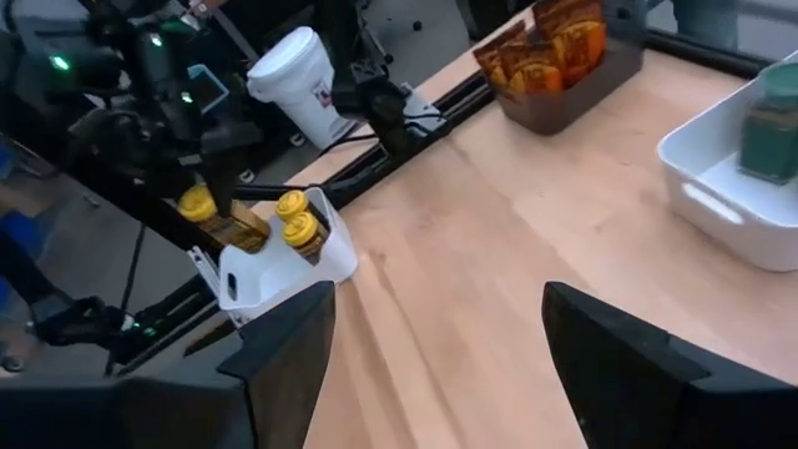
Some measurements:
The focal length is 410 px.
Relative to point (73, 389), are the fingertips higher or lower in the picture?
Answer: The fingertips are higher in the picture.
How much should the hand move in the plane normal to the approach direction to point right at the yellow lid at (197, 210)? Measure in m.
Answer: Move the gripper 0.239 metres to the left and 0.087 metres down.
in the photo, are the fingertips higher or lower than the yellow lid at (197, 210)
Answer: In the photo, the fingertips appear lower than the yellow lid at (197, 210).
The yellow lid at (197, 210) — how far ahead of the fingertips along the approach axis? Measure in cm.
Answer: Still 33.4 centimetres.
